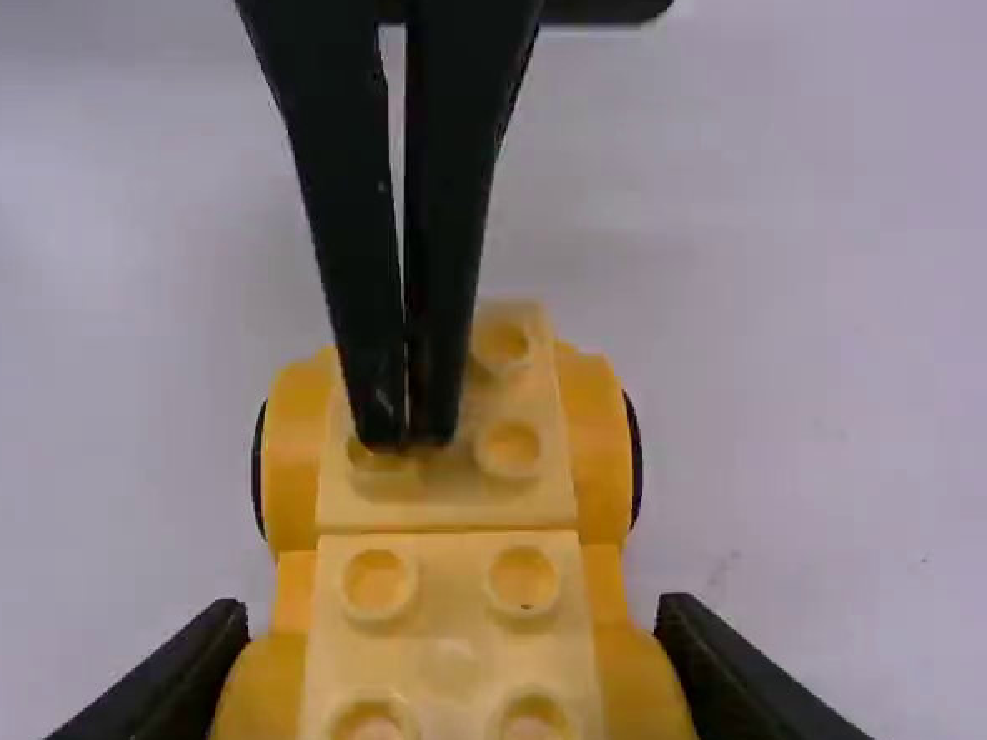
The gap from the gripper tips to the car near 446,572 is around 0.021 metres.
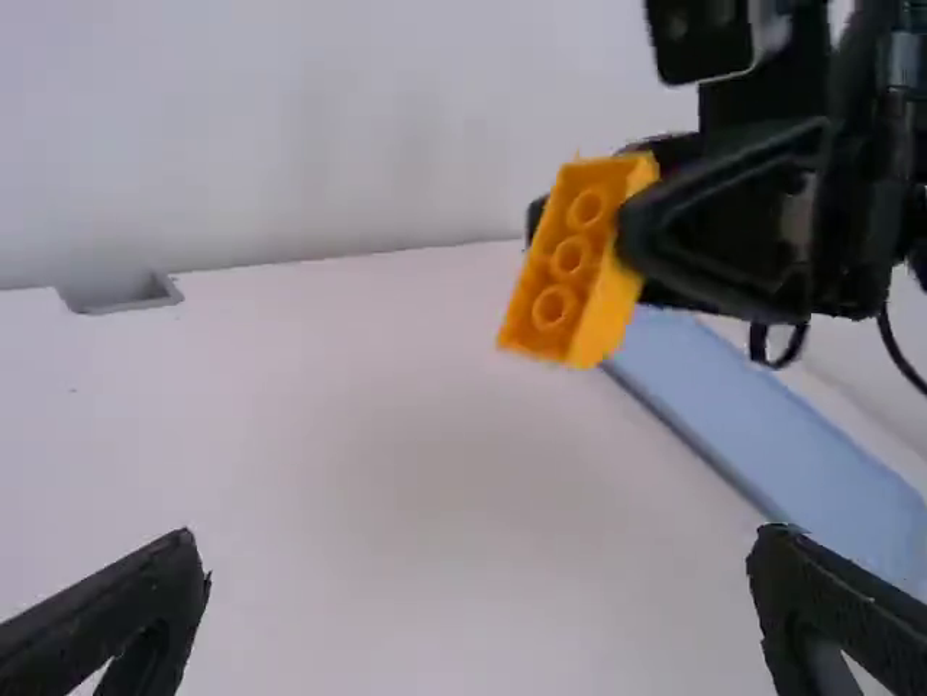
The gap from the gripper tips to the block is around 0.096 metres.
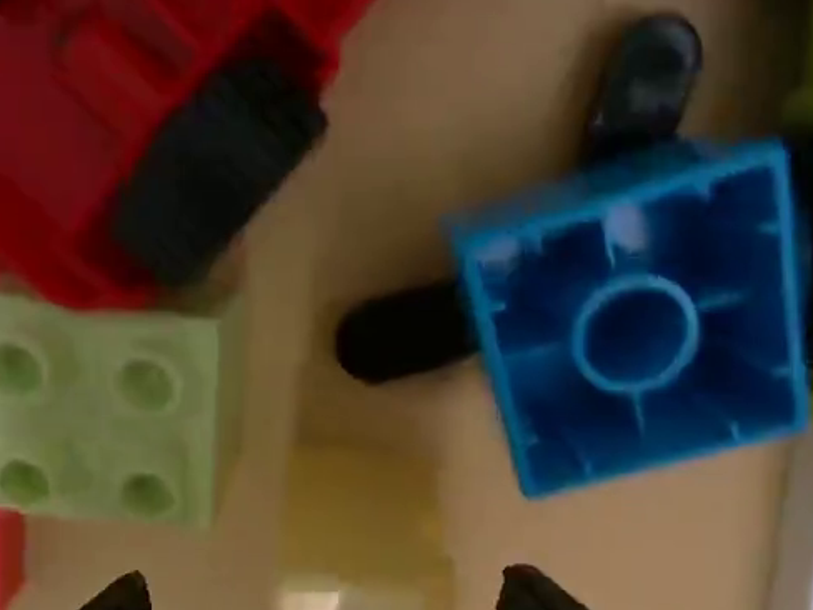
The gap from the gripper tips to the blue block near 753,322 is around 0.066 metres.
